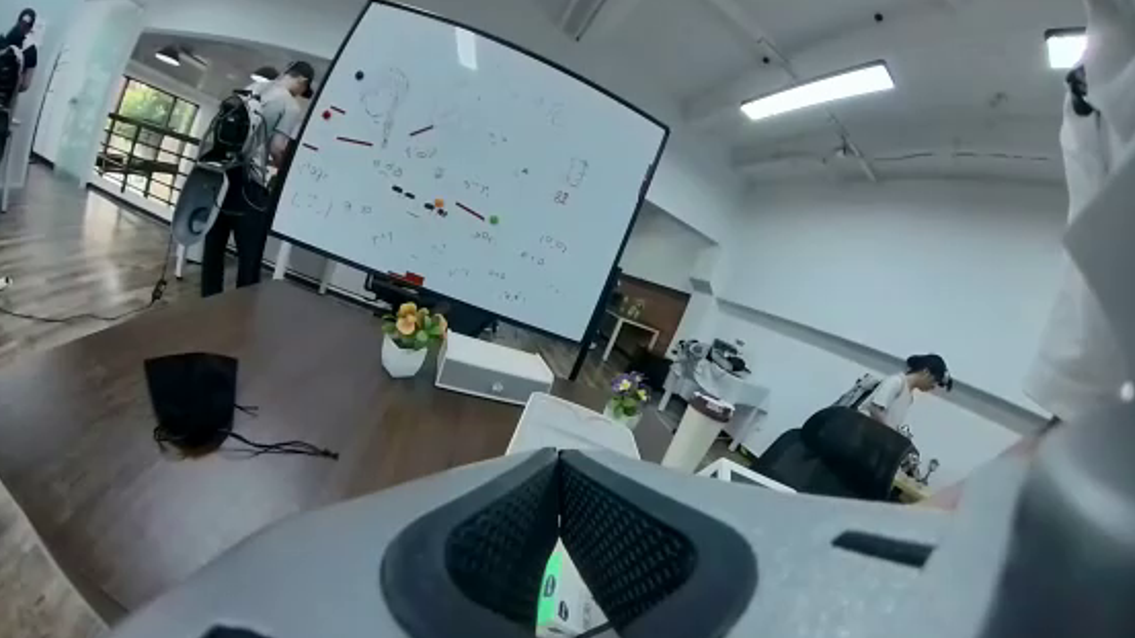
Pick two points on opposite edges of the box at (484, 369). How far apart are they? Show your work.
Real size ≈ 23.7 cm
Edges: (441, 359), (550, 386)
Size in pixels = √((550 - 441)² + (386 - 359)²) = 112 px
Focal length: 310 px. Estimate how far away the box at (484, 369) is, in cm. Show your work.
Distance = focal length · real size / size in pixels = 310 · 23.7 / 112 = 65.6 cm
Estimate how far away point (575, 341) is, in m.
1.111
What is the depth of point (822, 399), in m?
2.182
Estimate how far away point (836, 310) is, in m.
2.264
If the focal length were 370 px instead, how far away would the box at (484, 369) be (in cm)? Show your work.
Distance = focal length · real size / size in pixels = 370 · 23.7 / 112 = 78.3 cm
